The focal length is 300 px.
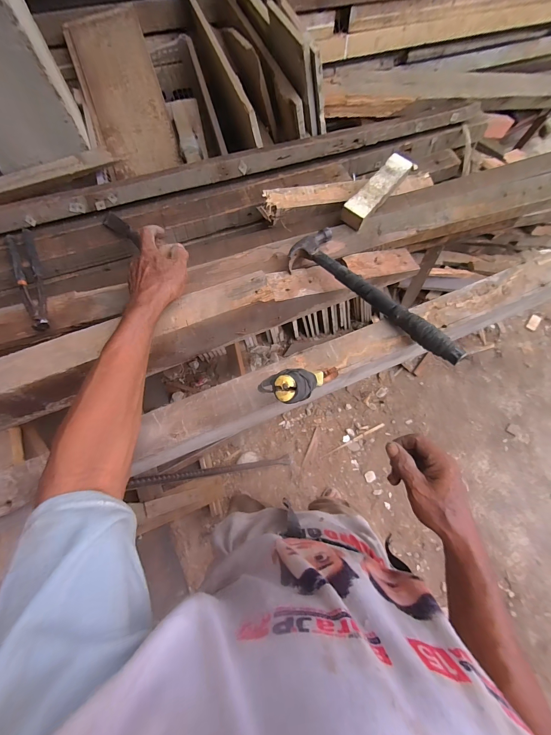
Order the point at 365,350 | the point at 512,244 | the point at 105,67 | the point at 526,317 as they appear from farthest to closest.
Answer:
the point at 526,317 > the point at 512,244 > the point at 105,67 > the point at 365,350

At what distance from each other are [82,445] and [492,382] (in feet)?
5.623

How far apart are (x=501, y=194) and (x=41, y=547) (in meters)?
0.878

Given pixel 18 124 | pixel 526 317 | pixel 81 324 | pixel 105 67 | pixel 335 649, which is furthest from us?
pixel 526 317

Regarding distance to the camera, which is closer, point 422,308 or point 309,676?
point 309,676

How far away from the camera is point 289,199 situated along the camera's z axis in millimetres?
563

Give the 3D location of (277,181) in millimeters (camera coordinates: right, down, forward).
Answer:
(3, -385, 614)

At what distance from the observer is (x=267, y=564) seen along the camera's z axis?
0.371 metres

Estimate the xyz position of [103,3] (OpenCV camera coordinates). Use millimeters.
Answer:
(-424, -897, 731)

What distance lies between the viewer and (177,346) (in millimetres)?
500

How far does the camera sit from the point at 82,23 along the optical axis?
0.702 meters

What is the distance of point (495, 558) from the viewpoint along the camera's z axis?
1156mm

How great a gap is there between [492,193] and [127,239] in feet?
2.366

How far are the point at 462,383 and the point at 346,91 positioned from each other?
4.287 feet

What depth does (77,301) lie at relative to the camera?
0.519m

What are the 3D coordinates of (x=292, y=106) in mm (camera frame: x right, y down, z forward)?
(33, -519, 592)

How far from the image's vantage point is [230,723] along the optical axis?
154mm

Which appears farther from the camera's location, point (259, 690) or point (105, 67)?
point (105, 67)

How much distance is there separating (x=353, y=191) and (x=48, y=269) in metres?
0.600

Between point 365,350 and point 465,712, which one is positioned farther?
point 365,350

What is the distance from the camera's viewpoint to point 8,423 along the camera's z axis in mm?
496

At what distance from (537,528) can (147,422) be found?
1.574m

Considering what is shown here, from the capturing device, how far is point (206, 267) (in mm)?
552
